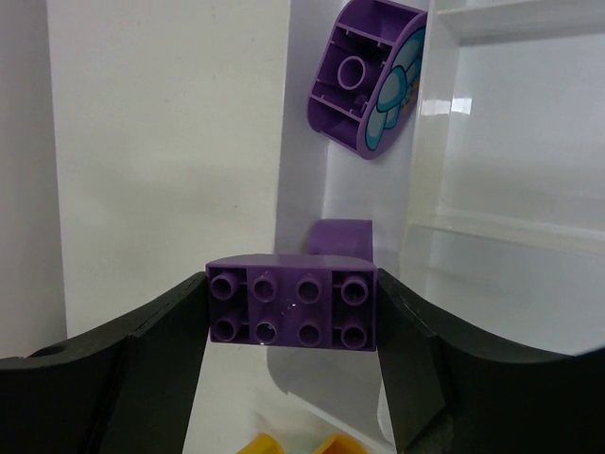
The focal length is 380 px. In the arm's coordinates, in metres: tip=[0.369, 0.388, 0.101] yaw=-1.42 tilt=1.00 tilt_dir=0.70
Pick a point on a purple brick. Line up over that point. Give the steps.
Purple brick: at (269, 300)
Spot straight below the gripper: (291, 277)
Offset right in the picture ≈ 0.005 m, ignoring height (the point only appears left of the landing spot because of the viewpoint)
Offset up in the picture ≈ -0.004 m
Picture right, in the arm's axes = (cos(yaw), sin(yaw)) = (cos(-1.42), sin(-1.42)) = (0.150, -0.989)
Picture up, in the arm's axes = (-sin(yaw), cos(yaw)) = (0.989, 0.150)
Move = offset right × picture right + offset up × picture up = 0.005 × (0.150, -0.989) + (-0.004) × (0.989, 0.150) = (-0.003, -0.006) m
Target = tip + move = (0.369, 0.388) + (-0.003, -0.006) = (0.366, 0.382) m
Distance to move = √((-0.003)² + (-0.006)²) = 0.007 m
Lined up to begin with (within 0.02 m)? 0.007 < 0.02, so yes
